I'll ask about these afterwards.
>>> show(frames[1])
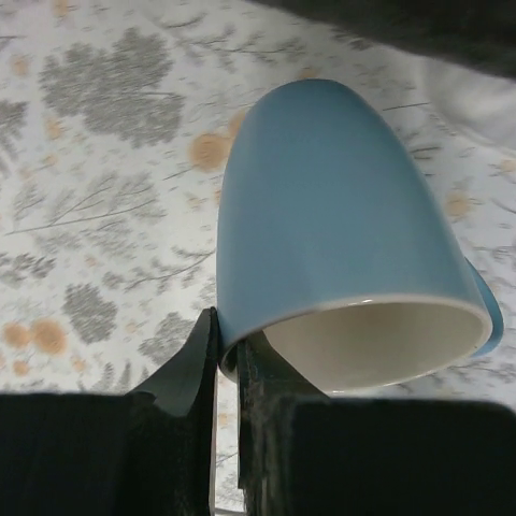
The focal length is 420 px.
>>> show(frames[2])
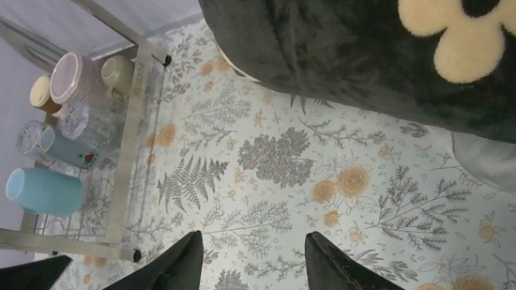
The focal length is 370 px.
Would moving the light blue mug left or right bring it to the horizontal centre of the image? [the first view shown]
left

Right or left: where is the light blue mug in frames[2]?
left

